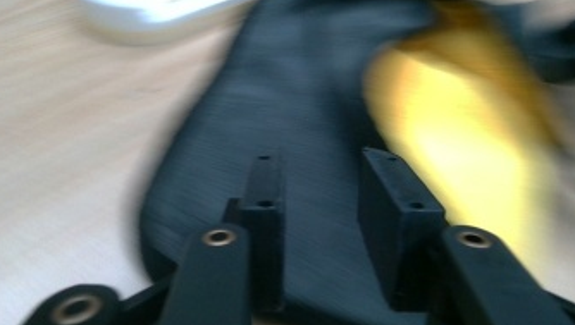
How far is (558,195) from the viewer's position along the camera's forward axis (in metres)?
0.224

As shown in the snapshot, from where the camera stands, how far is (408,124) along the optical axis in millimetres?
234

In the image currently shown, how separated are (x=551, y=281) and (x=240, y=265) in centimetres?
19.0

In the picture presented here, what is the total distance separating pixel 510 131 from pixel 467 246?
8.74 inches

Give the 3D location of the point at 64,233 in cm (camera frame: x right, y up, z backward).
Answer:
(-9.0, -2.8, -14.9)

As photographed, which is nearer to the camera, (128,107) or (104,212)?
(104,212)

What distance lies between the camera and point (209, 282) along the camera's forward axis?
0.057 m

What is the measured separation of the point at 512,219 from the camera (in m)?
0.203

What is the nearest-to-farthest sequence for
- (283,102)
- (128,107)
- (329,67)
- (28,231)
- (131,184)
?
(28,231) → (131,184) → (128,107) → (283,102) → (329,67)

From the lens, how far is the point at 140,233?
6.15 inches

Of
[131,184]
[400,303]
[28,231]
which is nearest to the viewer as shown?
[400,303]

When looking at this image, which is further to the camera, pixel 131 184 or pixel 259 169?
pixel 131 184

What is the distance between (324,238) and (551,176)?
0.538 feet

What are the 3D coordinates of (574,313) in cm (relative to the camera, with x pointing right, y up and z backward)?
(4.7, -2.5, -6.1)

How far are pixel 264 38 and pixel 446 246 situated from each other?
0.749ft

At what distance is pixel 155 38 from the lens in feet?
0.784

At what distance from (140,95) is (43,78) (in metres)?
0.052

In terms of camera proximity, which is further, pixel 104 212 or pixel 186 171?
pixel 186 171

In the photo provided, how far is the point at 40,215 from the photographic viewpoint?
0.501ft

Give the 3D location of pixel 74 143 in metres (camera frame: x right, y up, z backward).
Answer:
(-0.101, 0.009, -0.177)

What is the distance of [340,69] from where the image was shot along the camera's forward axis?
25.8cm

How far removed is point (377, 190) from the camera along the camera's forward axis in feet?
0.284
